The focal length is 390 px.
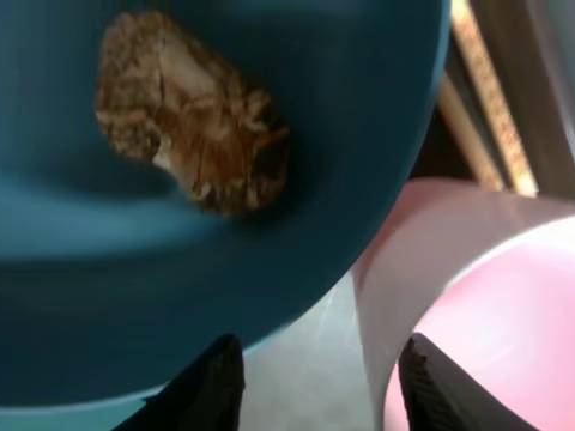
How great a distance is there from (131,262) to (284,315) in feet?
0.223

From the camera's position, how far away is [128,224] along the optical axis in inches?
5.76

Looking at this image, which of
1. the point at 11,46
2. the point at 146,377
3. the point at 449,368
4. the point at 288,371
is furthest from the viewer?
the point at 288,371

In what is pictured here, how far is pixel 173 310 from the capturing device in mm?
126

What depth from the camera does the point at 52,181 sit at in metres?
0.141

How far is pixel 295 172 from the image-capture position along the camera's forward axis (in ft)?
0.435

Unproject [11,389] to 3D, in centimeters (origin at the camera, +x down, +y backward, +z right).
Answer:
(4.7, -11.0, -7.3)

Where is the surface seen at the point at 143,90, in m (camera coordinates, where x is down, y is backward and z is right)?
(-0.034, -0.110, -0.039)

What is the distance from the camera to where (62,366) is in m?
0.115

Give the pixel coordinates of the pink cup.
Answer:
[534,323]

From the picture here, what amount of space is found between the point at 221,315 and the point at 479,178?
106 millimetres

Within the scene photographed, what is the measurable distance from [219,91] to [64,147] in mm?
62

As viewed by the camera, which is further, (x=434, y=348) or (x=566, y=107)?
(x=566, y=107)

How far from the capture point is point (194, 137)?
11.8 cm

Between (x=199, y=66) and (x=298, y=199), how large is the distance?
5.0 centimetres

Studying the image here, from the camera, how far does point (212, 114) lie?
116mm

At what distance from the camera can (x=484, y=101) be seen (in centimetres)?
13.4

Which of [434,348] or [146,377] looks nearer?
[434,348]
